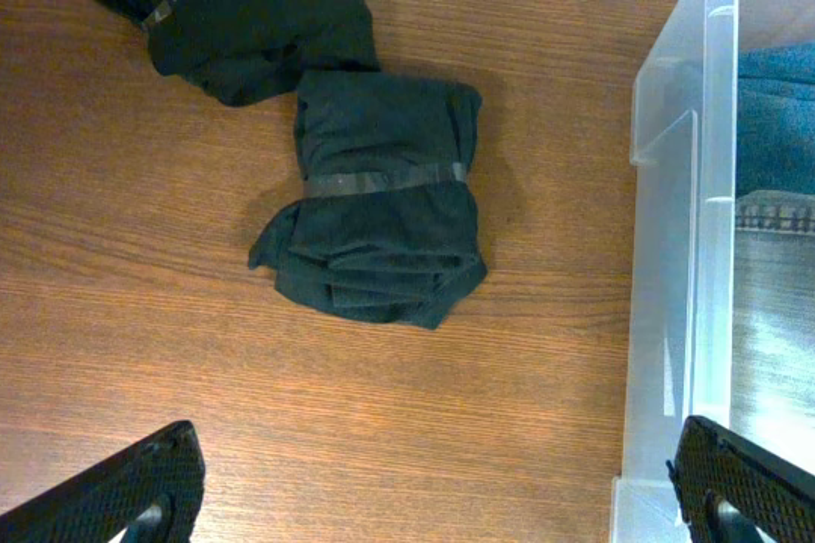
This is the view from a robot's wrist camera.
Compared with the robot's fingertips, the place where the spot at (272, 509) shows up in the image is lower.
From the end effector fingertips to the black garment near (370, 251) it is 20.2 cm.
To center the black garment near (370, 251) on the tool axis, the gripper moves 4.2 cm to the left and 4.3 cm down.
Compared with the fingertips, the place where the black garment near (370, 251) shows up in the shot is higher.
